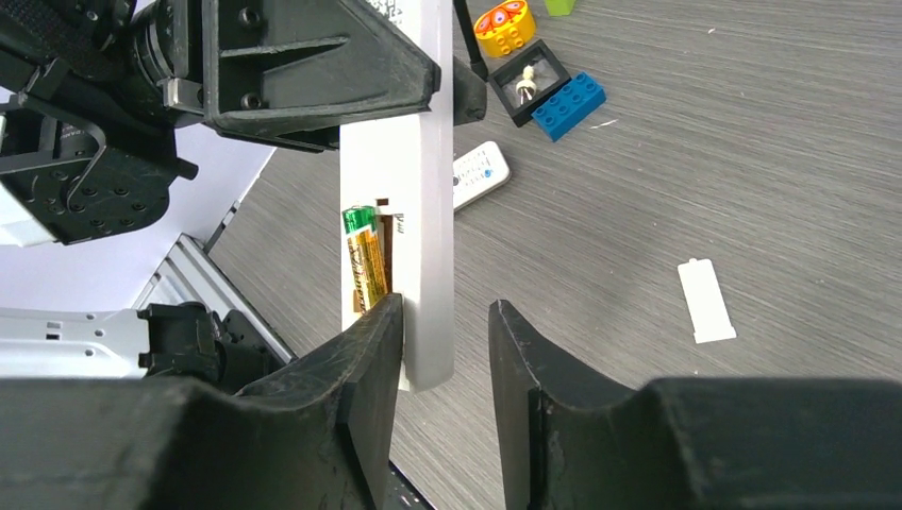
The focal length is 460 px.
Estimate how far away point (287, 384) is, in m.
0.078
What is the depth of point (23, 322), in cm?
34.2
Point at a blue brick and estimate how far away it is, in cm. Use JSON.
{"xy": [568, 104], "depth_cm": 43.8}
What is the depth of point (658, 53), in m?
0.433
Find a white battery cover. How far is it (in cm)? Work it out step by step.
Pixel: (706, 302)
Edges: (696, 258), (716, 340)
Apparent size = √((716 − 696)² + (340 − 258)²) = 84 px
Physical size ≈ 6.4 cm
Depth = focal length × physical size / apparent size = 460 × 6.4 / 84 = 35.0 cm
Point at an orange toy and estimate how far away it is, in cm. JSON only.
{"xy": [504, 27], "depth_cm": 49.5}
